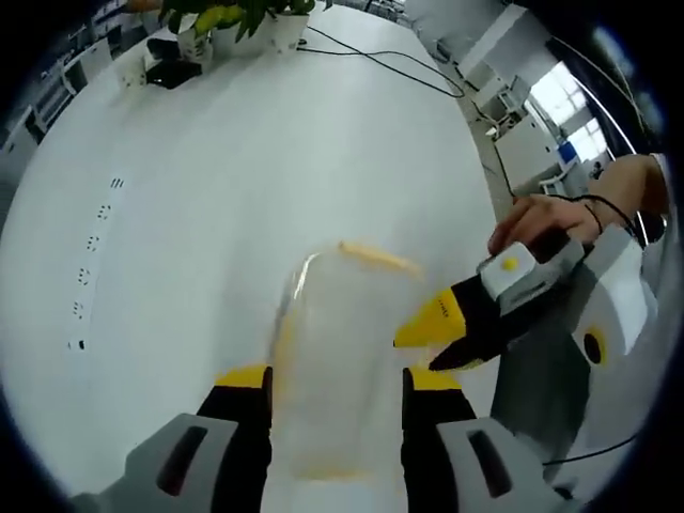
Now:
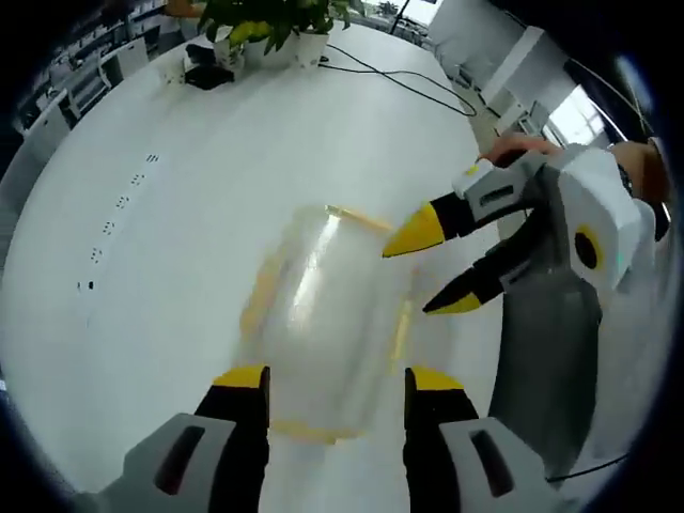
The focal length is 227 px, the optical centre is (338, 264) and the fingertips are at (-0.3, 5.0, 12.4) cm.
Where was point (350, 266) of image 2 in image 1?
[355, 305]
